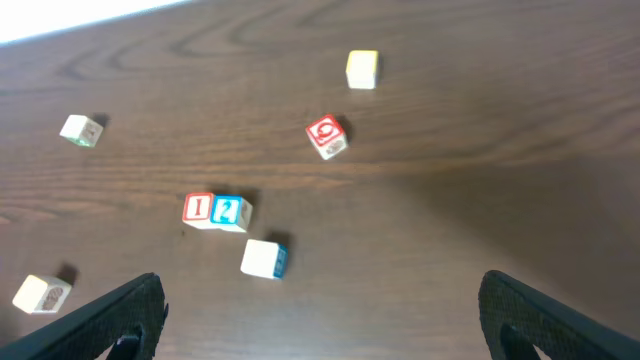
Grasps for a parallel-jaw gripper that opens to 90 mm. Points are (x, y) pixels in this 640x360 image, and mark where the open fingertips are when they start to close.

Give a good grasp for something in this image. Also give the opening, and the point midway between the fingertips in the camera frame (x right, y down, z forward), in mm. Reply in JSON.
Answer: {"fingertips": [[216, 240], [227, 191]], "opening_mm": 53, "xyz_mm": [-101, 39, 346]}

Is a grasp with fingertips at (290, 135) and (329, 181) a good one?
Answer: No

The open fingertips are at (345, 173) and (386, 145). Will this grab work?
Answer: No

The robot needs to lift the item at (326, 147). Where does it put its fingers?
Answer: [[308, 155], [348, 128]]

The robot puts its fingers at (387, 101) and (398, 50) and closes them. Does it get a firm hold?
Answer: No

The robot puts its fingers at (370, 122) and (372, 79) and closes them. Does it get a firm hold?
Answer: No

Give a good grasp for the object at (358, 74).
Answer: [[342, 74], [387, 76]]

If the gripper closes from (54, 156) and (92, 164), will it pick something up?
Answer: No

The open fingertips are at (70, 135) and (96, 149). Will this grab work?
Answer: Yes

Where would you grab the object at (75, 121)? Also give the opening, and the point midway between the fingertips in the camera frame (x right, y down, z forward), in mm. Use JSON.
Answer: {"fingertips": [[62, 145], [115, 123]], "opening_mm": 81, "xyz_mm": [-309, -60, 435]}

